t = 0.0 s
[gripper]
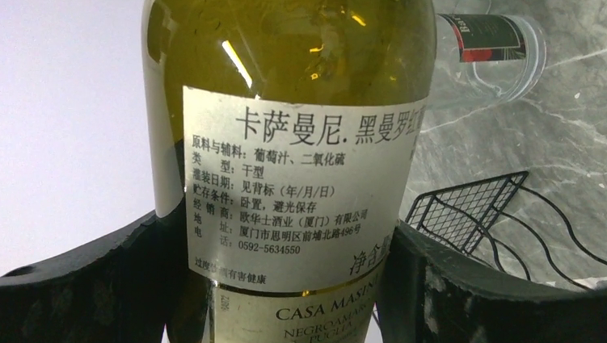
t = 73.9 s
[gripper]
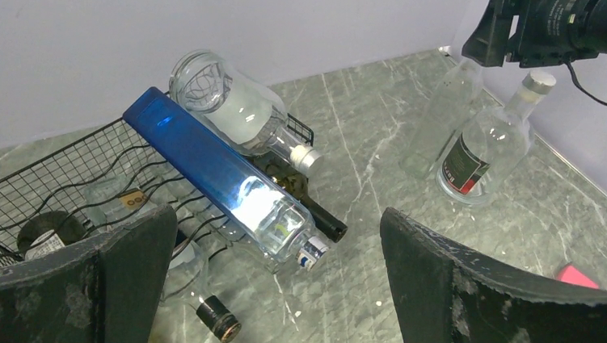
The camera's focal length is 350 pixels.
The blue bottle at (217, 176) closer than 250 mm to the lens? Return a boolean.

False

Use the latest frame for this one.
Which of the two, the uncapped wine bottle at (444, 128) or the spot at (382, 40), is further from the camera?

The spot at (382, 40)

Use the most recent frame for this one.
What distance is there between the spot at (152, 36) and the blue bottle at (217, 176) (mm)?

331 mm

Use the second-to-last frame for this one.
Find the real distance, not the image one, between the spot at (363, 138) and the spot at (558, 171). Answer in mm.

374 mm

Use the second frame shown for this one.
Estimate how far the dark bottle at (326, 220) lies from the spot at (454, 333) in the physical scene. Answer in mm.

403 mm

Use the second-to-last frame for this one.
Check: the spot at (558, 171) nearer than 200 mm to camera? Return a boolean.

False

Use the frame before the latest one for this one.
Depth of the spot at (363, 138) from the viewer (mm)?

71 mm

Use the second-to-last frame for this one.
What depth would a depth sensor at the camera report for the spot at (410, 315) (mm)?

101 mm

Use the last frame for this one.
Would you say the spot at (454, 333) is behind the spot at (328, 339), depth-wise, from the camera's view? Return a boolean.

False

